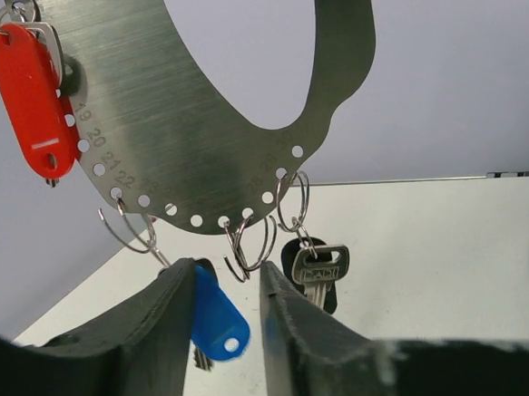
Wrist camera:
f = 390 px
**Question:** how wide would u say the red tag @ (19, 56) is
(Unit: millimeters)
**Answer:** 18 mm

**Question:** Can you tell how far the blue tag @ (219, 328) is from the camera? (Unit: millimeters)
**Answer:** 145 mm

**Question:** Estimate how far from the lens the red tag @ (19, 56) is. (Unit: millimeters)
**Answer:** 120 mm

**Question:** Taking depth into account, what's the distance between the blue tag @ (219, 328) and the red tag @ (19, 56)? (Unit: millimeters)
**Answer:** 112 mm

